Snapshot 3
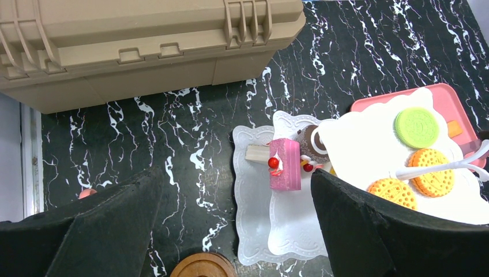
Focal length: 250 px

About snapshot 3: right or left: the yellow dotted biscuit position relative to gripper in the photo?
right
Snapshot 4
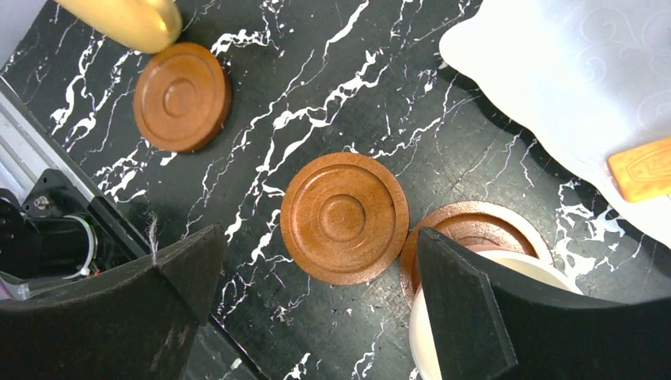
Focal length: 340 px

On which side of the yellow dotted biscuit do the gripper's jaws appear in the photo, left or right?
left
